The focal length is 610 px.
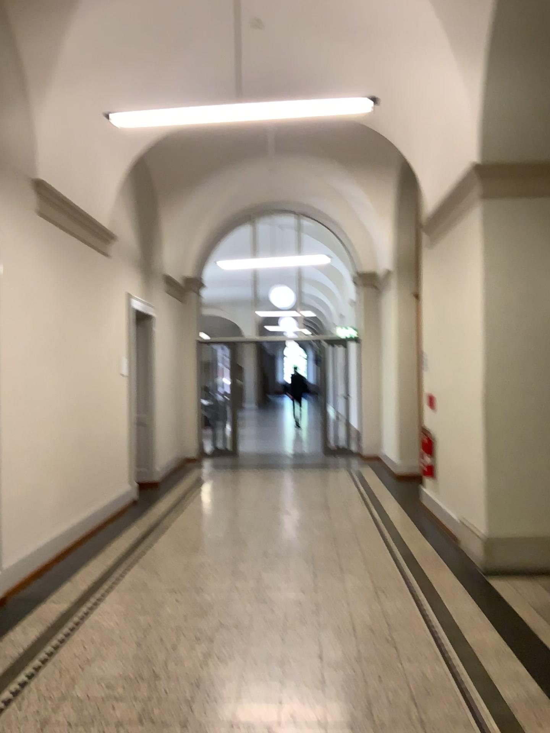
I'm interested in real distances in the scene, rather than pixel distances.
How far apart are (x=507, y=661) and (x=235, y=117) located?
10.6 ft

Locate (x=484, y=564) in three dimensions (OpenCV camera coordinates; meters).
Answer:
(1.54, 1.48, 4.55)

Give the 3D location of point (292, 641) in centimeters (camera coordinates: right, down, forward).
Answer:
(9, 153, 340)

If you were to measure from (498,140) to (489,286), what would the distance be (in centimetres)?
110

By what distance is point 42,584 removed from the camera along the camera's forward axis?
4270mm

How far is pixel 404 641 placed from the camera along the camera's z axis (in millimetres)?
3377

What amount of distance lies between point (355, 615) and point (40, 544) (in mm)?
2405

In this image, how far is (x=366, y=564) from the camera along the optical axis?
187 inches

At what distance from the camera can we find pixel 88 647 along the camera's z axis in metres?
3.36

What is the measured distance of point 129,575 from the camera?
4477mm

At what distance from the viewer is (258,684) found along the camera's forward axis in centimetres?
292

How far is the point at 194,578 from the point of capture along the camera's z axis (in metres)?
4.45

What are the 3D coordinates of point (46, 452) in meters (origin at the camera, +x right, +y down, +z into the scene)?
(-1.81, 0.69, 4.83)

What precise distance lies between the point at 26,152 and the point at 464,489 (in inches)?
171

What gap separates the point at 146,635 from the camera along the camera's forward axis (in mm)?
3492

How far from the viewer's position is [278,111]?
3.40 meters

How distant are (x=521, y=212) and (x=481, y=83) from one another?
100 centimetres
